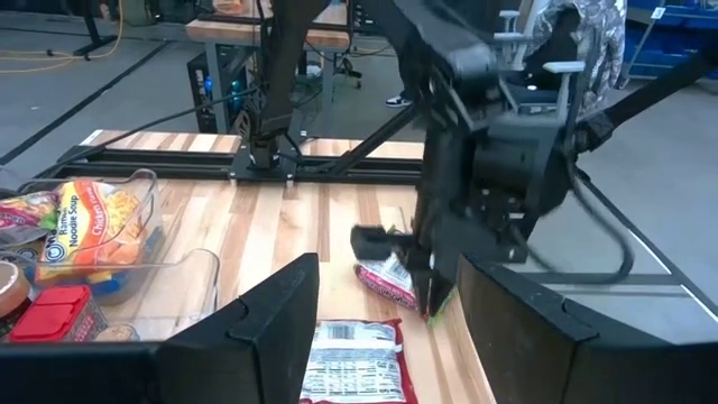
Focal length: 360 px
Query: what is distance of the surface at <315, 37> to the camera
Result: ~179.5cm
Query: Can you measure the surface at <315, 37> to the surface at <95, 207>?
Result: ~157.0cm
Query: From the camera's point of view, which is nearer: the surface at <113, 338> or the surface at <106, 140>?
Result: the surface at <113, 338>
Query: Can you tell how far the surface at <347, 93> is from the camera?
Result: ~336.5cm
Query: What depth does the camera see the surface at <20, 77> at?
Result: ~307.9cm
Query: Camera-to-surface at <148, 207> range?
Result: ~50.2cm
Query: Estimate the distance that separates the surface at <148, 207> and the surface at <106, 140>.
Result: ~41.6cm
Query: Guess how far the surface at <95, 207> is from the lens.
Result: ~47.0cm
